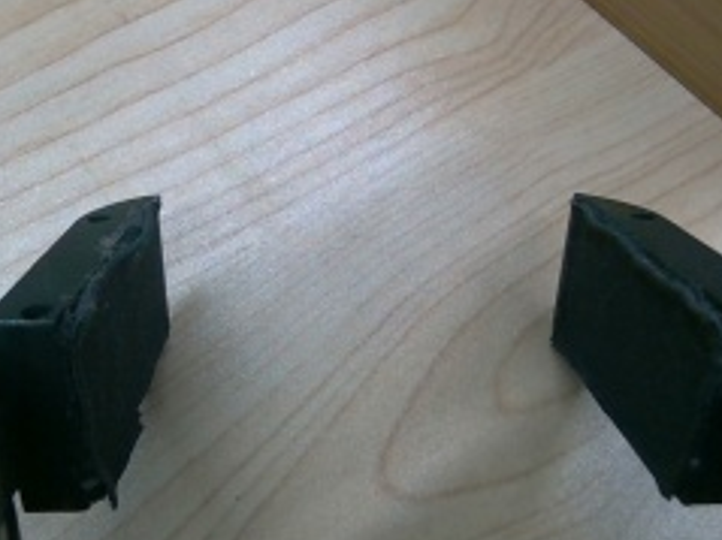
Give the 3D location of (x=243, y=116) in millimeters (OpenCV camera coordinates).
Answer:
(-22, -28, 119)

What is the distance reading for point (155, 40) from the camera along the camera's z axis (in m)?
0.12

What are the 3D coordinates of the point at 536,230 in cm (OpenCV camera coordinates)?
(3.0, -0.7, 11.4)

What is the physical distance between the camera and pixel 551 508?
3.76 inches

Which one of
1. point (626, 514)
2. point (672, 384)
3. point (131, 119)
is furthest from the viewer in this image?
point (131, 119)

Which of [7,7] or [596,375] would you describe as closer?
[596,375]

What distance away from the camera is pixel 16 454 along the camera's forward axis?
6.0cm

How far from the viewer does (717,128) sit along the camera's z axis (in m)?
0.12

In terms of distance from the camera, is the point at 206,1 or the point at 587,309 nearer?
the point at 587,309

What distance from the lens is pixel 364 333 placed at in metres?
0.10

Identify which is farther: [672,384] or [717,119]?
[717,119]

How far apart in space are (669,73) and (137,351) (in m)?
0.11

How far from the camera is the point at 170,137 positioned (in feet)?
0.38

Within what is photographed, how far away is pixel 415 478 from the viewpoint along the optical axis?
9.6cm

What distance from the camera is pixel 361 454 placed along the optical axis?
9.7 centimetres

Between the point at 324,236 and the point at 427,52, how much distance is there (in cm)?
4.5

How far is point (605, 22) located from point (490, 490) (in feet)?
0.31

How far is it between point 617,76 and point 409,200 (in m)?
0.05

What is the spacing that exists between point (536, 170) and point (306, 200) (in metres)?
0.04

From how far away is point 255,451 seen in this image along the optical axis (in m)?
0.10

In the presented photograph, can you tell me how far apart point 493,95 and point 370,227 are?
1.47 inches

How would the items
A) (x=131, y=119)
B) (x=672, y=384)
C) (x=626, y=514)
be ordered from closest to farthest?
1. (x=672, y=384)
2. (x=626, y=514)
3. (x=131, y=119)

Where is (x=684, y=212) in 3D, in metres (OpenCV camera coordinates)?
(0.056, -0.010, 0.117)
